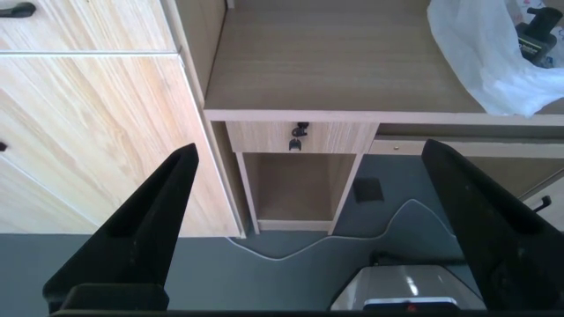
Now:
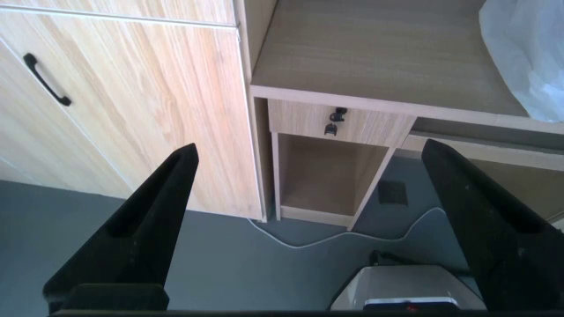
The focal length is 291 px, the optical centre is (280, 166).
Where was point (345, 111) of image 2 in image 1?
[307, 125]
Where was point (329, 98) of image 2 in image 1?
[288, 114]
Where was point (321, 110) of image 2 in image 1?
[282, 127]
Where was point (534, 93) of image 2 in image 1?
[487, 90]
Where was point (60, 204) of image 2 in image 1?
[17, 250]
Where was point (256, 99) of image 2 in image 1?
[213, 122]
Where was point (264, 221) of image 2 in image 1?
[243, 237]
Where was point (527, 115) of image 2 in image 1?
[483, 111]
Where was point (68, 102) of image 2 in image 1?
[3, 147]
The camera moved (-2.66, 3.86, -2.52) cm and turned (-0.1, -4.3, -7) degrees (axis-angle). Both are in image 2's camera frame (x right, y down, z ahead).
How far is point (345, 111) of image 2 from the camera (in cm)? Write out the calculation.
Same point in image 1: (307, 125)
Lens distortion: small
Without the rotation = (307, 125) rotated by (0.1, 4.3, 7) degrees = (334, 129)
Parallax in y = 129 − 111 = 18 px
Pixels from centre = 129 − 166 = -37 px
Depth = (focal length × move down − pixels from centre × move ahead) / parallax = (291 × 3.86 − (-37) × (-2.52)) / 18 = (1123.26 − 93.24) / 18 = 1030.02 / 18 = 57.2 cm
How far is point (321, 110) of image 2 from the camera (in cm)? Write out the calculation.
Same point in image 1: (282, 127)
Lens distortion: small
Without the rotation = (282, 127) rotated by (0.1, 4.3, 7) degrees = (309, 128)
Parallax in y = 128 − 110 = 18 px
Pixels from centre = 128 − 166 = -38 px
Depth = (focal length × move down − pixels from centre × move ahead) / parallax = (291 × 3.86 − (-38) × (-2.52)) / 18 = (1123.26 − 95.76) / 18 = 1027.5 / 18 = 57.1 cm
